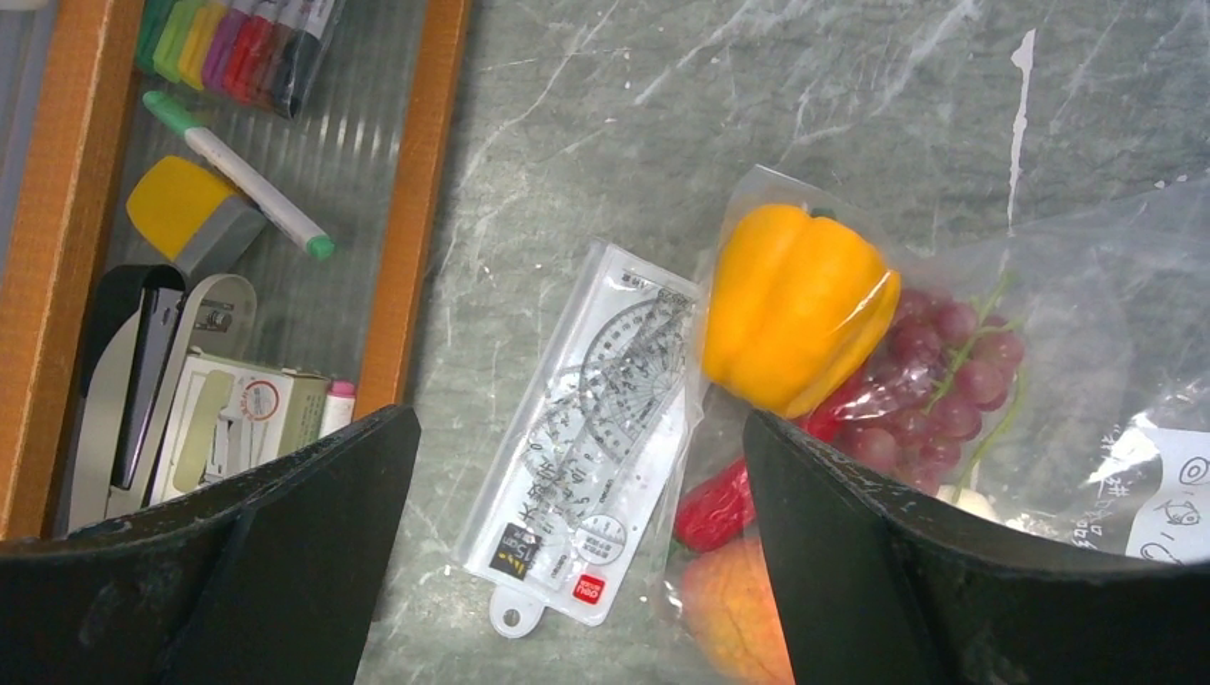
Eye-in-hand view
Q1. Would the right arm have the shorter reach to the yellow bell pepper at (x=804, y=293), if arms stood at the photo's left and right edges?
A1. yes

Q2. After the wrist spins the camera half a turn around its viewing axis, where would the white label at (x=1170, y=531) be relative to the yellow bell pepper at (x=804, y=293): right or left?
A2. left

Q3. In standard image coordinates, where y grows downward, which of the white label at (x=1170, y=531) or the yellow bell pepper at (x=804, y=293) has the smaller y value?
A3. the yellow bell pepper

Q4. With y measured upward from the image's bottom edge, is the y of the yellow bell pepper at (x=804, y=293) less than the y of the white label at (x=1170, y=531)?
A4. no

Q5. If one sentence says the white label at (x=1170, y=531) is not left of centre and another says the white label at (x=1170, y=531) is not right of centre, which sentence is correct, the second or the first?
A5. the first

